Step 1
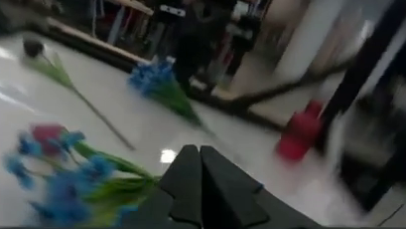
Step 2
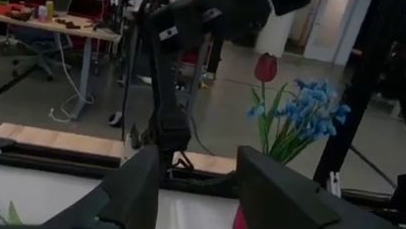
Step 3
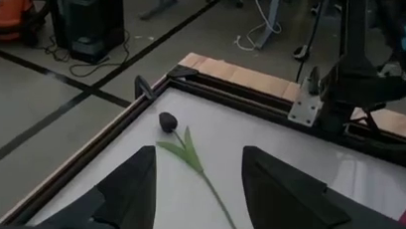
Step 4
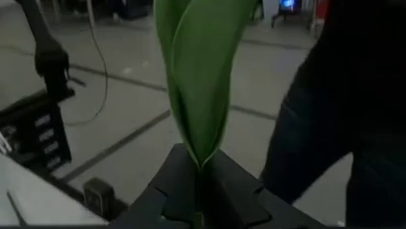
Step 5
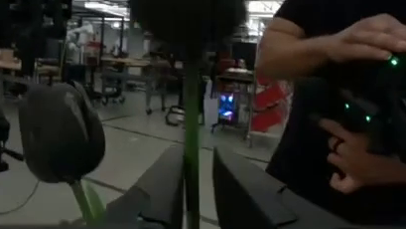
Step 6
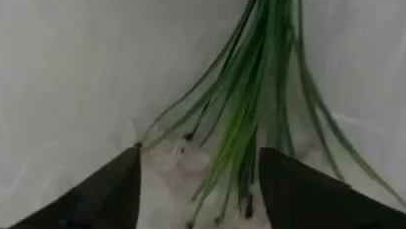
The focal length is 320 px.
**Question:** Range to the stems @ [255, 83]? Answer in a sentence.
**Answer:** The stems @ [255, 83] appear at a camera distance of 0.191 m.

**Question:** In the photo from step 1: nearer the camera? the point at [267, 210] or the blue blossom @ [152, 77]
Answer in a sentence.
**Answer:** Between the blue blossom @ [152, 77] and the point at [267, 210], the nearer to the camera turns out to be the point at [267, 210].

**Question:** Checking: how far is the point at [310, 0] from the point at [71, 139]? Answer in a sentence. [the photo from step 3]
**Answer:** The point at [71, 139] lies at a distance from the point at [310, 0] of about 3.404 m.

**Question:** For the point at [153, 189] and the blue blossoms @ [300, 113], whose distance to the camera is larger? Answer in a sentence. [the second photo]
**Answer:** From the camera's viewpoint, the farther of the point at [153, 189] and the blue blossoms @ [300, 113] is the blue blossoms @ [300, 113].

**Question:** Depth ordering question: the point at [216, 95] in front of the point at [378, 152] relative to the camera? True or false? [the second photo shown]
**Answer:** false

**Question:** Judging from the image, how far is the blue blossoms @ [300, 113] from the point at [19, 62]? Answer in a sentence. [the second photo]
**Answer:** Measured in 3D, the distance from the blue blossoms @ [300, 113] to the point at [19, 62] is 4.022 m.

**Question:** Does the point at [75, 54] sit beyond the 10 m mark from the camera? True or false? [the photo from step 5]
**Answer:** false

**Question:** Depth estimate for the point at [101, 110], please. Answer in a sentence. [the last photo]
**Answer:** The point at [101, 110] has a depth from the camera of 0.202 m.

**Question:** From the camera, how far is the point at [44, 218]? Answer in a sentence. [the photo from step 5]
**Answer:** The distance between the lens and the point at [44, 218] is 2.161 m.

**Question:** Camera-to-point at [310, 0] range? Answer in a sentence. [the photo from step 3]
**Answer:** Seen from the camera, the point at [310, 0] lies at a depth of 4.040 m.

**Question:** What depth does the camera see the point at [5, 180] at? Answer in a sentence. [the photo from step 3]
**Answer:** The photo places the point at [5, 180] at a depth of 1.575 m.

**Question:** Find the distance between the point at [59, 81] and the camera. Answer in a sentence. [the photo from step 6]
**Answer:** The range from the camera to the point at [59, 81] is 0.200 m.

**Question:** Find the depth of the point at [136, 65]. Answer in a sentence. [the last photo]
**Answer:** From where the picture was taken, the point at [136, 65] is about 0.195 m away.

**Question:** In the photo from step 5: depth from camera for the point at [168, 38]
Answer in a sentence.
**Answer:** The distance from the camera to the point at [168, 38] is 0.089 m.

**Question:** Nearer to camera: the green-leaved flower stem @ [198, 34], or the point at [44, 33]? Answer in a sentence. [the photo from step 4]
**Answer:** Of the green-leaved flower stem @ [198, 34] and the point at [44, 33], nearest the camera position is the green-leaved flower stem @ [198, 34].

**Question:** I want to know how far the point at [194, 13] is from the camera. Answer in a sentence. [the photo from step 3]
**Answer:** From where the picture was taken, the point at [194, 13] is about 3.550 m away.

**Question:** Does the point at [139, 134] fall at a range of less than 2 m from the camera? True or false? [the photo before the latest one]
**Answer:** false

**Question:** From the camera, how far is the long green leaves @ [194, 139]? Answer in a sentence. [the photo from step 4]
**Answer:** Seen from the camera, the long green leaves @ [194, 139] lie at a depth of 0.097 m.

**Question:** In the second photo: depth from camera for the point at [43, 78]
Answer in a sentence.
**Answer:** Along the camera's viewing axis, the point at [43, 78] is 3.483 m out.

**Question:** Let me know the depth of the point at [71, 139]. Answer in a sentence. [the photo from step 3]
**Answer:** Along the camera's viewing axis, the point at [71, 139] is 1.857 m out.

